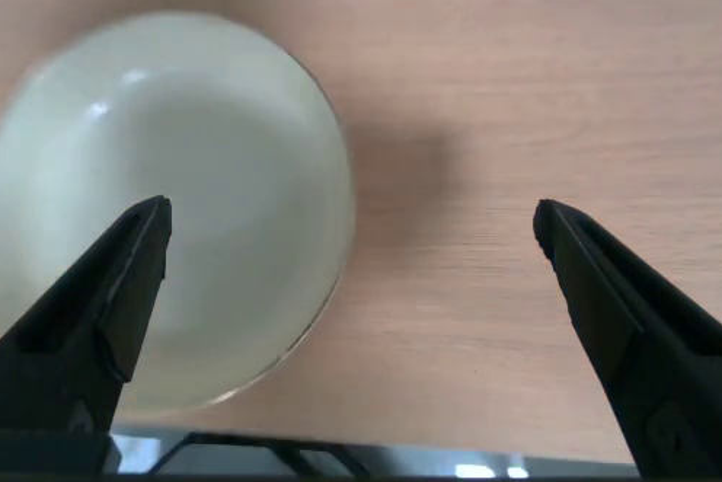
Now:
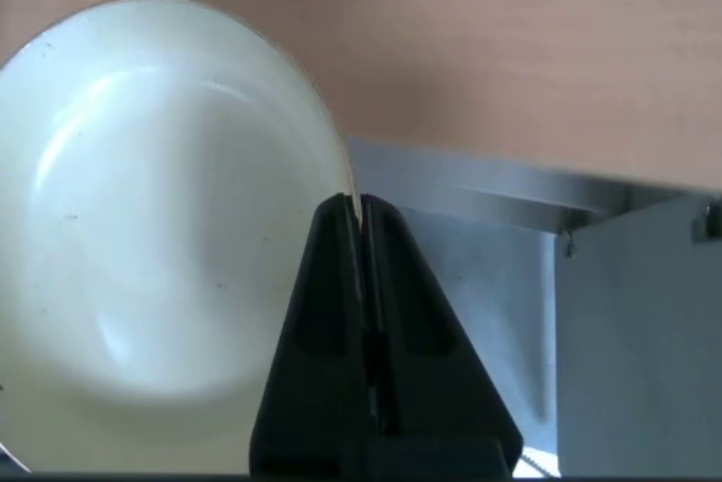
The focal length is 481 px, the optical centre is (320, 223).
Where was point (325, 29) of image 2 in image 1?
[238, 238]
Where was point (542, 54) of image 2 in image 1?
[519, 249]
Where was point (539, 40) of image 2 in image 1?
[511, 230]
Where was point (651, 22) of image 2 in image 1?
[636, 197]
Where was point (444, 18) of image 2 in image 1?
[390, 211]
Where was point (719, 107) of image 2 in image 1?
out of view
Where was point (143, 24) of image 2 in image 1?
moved
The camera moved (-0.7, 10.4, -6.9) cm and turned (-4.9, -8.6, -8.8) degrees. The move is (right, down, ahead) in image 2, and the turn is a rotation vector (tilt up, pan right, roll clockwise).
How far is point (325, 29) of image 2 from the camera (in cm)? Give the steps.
In image 1: (238, 238)
Lens distortion: small
Corrected for the turn = (238, 238) rotated by (4.9, 8.6, 8.8) degrees = (312, 190)
Parallax in y = 190 - 29 = 161 px
Pixels from centre = 190 - 223 = -33 px
Depth = (focal length * move down - pixels from centre * move ahead) / parallax = (481 * 10.4 - (-33) * (-6.9)) / 161 = (5002.4 - 227.7) / 161 = 4774.7 / 161 = 29.7 cm
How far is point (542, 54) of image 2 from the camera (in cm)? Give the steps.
In image 1: (519, 249)
Lens distortion: small
Corrected for the turn = (519, 249) rotated by (4.9, 8.6, 8.8) degrees = (605, 247)
Parallax in y = 247 - 54 = 193 px
Pixels from centre = 247 - 223 = 24 px
Depth = (focal length * move down - pixels from centre * move ahead) / parallax = (481 * 10.4 - 24 * (-6.9)) / 193 = (5002.4 - (-165.6)) / 193 = 5168 / 193 = 26.8 cm
